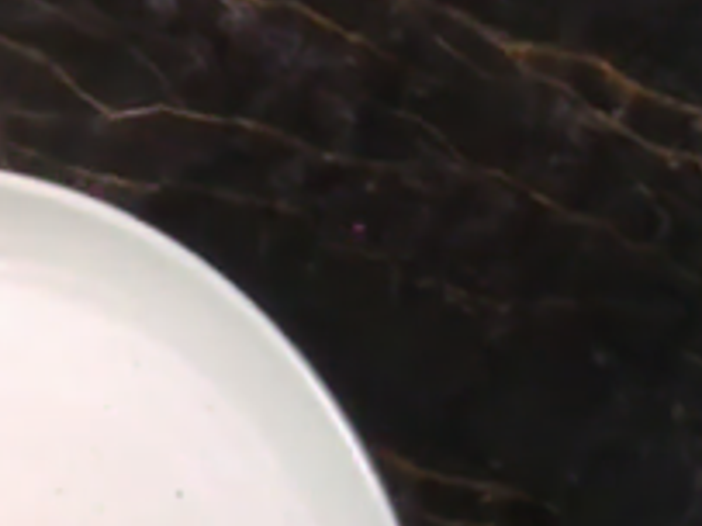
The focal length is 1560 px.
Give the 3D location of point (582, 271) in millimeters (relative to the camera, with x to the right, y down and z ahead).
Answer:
(77, 3, 513)

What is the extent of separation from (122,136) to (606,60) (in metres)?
0.152

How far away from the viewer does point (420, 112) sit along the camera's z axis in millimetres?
480

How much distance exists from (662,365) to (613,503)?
0.054 m

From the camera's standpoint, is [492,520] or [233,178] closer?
[233,178]

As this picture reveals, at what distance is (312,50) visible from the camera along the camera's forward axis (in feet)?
1.526

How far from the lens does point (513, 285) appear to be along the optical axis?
508 mm

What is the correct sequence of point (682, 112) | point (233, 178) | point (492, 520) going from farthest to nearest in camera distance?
point (492, 520)
point (682, 112)
point (233, 178)

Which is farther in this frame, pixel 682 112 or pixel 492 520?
pixel 492 520

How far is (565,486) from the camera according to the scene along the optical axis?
53.9 centimetres

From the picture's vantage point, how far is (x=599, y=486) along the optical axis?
543mm

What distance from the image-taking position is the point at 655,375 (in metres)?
0.534

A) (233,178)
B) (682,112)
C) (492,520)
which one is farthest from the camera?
(492,520)

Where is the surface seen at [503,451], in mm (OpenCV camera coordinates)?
(52, 64, 528)

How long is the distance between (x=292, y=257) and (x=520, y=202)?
7.6cm

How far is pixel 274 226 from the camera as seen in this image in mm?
480

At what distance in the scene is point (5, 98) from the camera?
0.447 m

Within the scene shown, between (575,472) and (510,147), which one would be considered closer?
(510,147)

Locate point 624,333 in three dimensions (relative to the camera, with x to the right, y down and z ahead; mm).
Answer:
(93, 24, 525)

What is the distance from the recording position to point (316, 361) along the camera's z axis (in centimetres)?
49.9

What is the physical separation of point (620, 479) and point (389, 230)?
0.132 m

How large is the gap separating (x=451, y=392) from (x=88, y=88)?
15.6cm

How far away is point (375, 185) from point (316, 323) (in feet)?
0.158
